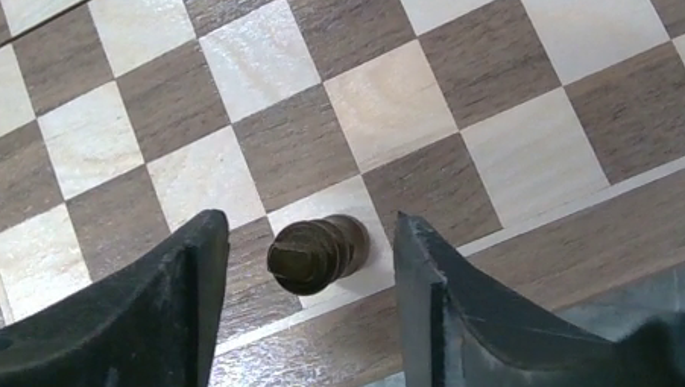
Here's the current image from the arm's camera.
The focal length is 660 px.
1. I need to know: is point (183, 368) over 0.059 m from the camera?
Yes
2. In this picture, how far from the camera is point (245, 14), in meters?
0.200
3. What distance separates point (456, 181) from the camera, in meters?
0.186
4. Estimate how far from the lens point (492, 237) is. In meters, please.
0.184
5. Distance between point (456, 181) and point (245, 14) please
In meters, please.
0.082
6. Please report the distance between the lens and point (236, 234). In meters, please.
0.199
7. which is nearer, point (138, 82) or point (587, 261)
point (587, 261)
